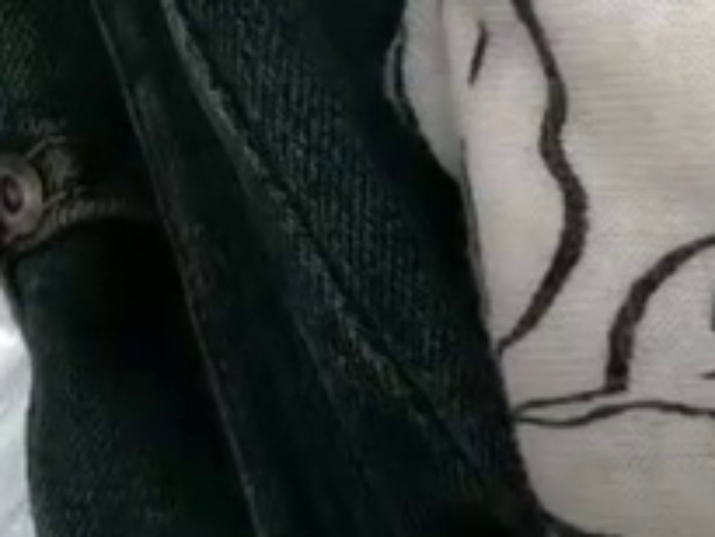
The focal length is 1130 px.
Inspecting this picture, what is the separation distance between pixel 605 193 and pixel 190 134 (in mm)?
53

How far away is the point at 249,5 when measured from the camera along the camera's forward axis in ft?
0.343

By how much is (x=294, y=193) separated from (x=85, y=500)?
0.183 feet

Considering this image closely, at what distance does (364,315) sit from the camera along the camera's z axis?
0.331ft

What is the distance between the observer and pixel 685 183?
0.256 feet

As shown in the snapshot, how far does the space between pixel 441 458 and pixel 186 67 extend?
0.155 feet

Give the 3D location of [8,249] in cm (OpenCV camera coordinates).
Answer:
(-3.9, -0.2, 14.2)

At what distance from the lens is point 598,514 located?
0.274 feet

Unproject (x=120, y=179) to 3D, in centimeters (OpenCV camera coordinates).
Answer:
(-2.5, -0.9, 13.5)

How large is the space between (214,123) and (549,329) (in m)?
0.048

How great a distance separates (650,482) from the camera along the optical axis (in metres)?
0.082

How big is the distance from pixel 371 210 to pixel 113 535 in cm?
5.9

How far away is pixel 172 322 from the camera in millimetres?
135

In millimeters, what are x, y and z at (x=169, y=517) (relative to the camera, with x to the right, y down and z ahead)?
(-21, 29, 134)

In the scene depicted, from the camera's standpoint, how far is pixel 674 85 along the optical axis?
7.7cm

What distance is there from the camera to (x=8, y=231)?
0.141 m

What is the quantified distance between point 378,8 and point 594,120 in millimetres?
30

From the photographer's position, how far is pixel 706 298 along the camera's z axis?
79 millimetres
